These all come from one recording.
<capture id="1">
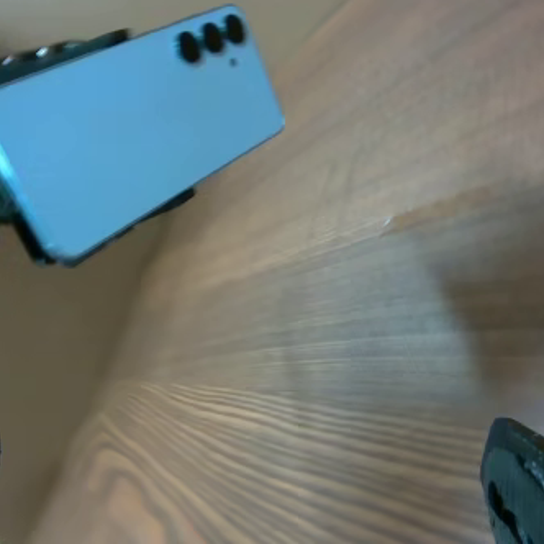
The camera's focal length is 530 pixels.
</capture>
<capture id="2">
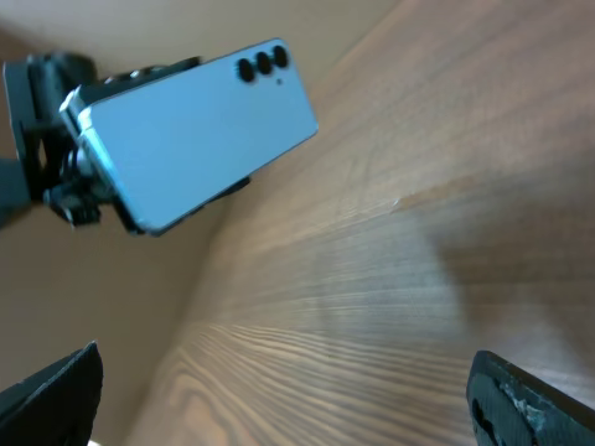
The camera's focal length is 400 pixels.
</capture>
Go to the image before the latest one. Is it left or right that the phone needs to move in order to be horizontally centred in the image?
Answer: Right
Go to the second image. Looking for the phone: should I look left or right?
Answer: Left
